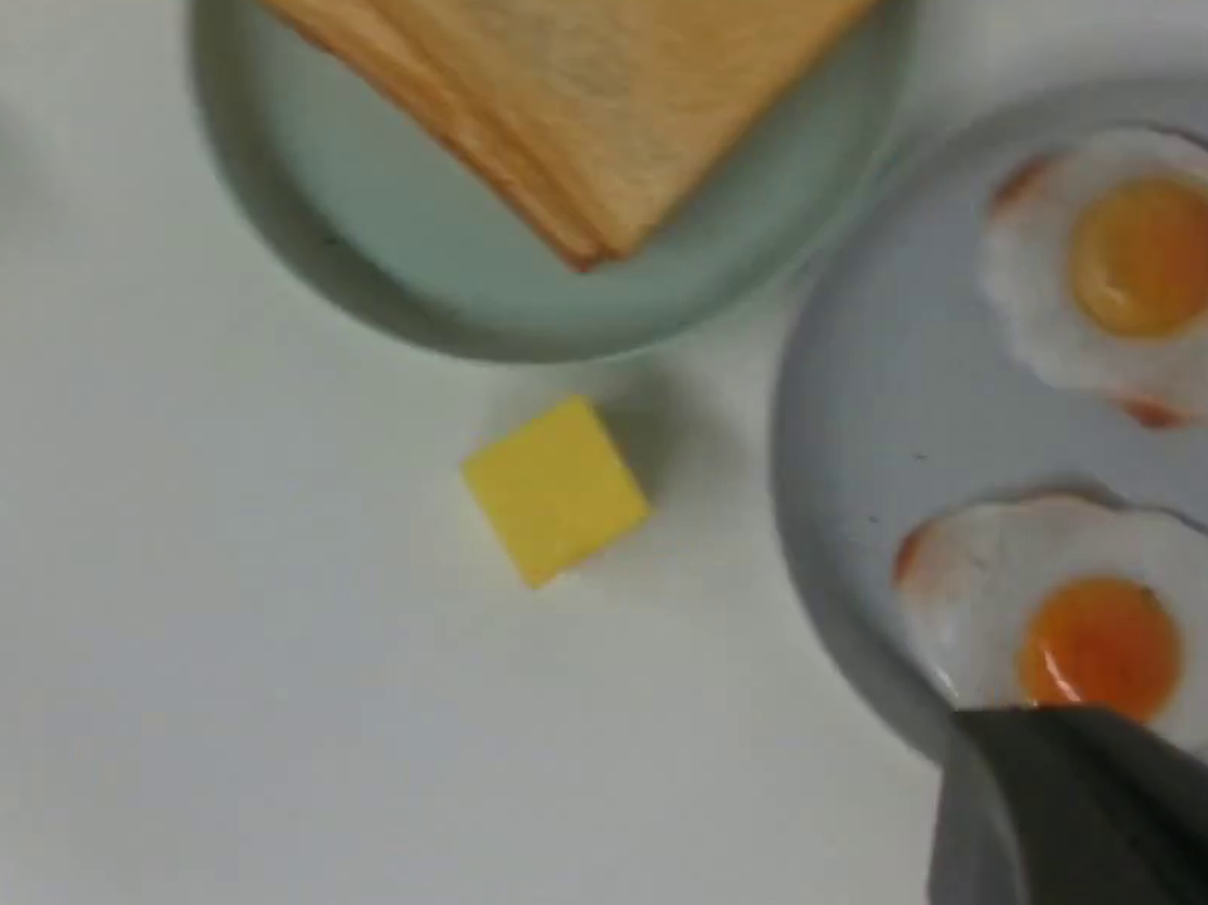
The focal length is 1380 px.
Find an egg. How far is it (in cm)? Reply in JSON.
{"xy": [1146, 275], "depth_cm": 34.0}
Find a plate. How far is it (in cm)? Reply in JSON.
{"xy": [922, 427], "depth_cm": 35.3}
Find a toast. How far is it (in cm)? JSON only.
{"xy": [623, 23], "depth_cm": 32.6}
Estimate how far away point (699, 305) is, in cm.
35.7
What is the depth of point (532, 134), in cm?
33.1
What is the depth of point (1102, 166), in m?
0.351
